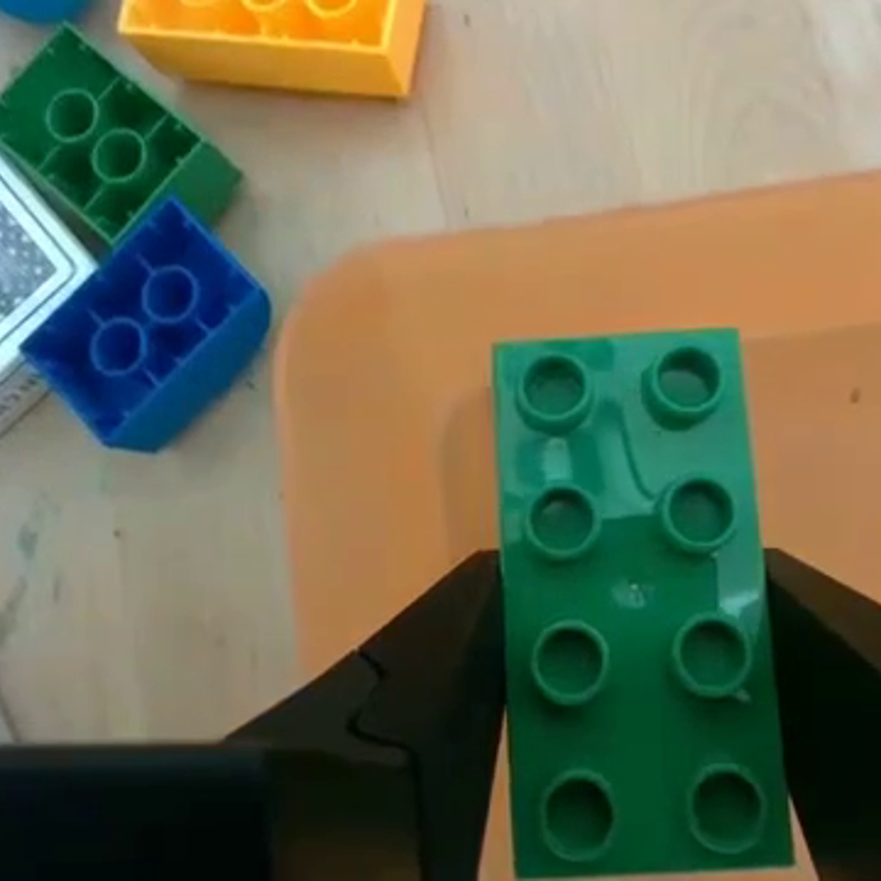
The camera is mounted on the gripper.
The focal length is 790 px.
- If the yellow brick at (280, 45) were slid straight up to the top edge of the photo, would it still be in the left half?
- yes
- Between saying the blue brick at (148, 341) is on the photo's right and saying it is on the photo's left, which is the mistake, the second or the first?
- the first
